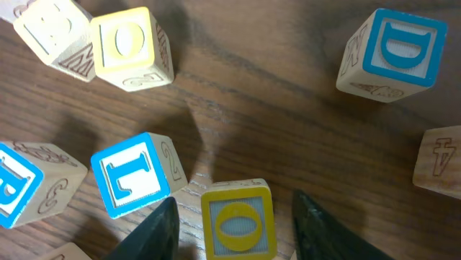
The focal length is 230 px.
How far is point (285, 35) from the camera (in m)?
0.13
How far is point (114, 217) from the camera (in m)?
0.10
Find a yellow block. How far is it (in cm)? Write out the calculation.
Position in the image: (235, 201)
Edge pixels: (203, 224), (273, 218)
Apparent span = sqrt((273 - 203)^2 + (224 - 218)^2) = 70 px
Actual span: about 2.9 cm
Distance from the camera = focal length * actual span / apparent span = 230 * 2.9 / 70 = 9.5 cm
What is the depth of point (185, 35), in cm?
13.9
